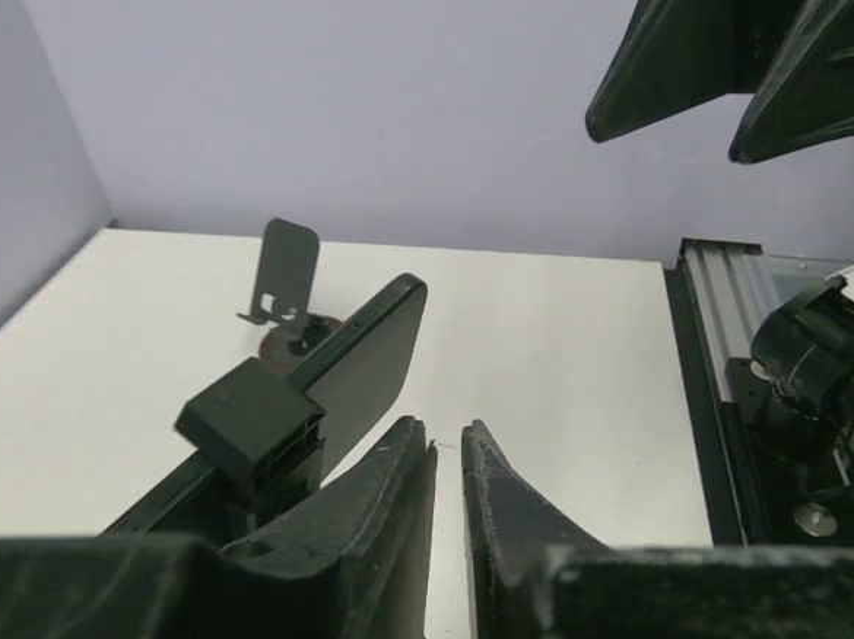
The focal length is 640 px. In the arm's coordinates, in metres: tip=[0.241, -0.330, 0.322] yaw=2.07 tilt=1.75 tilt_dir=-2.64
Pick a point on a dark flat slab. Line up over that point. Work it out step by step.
Dark flat slab: at (364, 358)
Where the gripper would land: below the image
Error right in the image ≈ -0.026 m
Error up in the image ≈ 0.039 m
Image right, in the arm's axes = (cos(yaw), sin(yaw)) = (cos(2.07), sin(2.07)) = (-0.479, 0.878)
Image up, in the arm's axes = (-sin(yaw), cos(yaw)) = (-0.878, -0.479)
Move = error right × image right + error up × image up = -0.026 × (-0.479, 0.878) + 0.039 × (-0.878, -0.479) = (-0.022, -0.042) m
Goal = tip + move = (0.241, -0.330) + (-0.022, -0.042) = (0.219, -0.372) m
Length of the move = √((-0.022)² + (-0.042)²) = 0.047 m
Lined up already (within 0.02 m)? 0.047 ≥ 0.02, so no
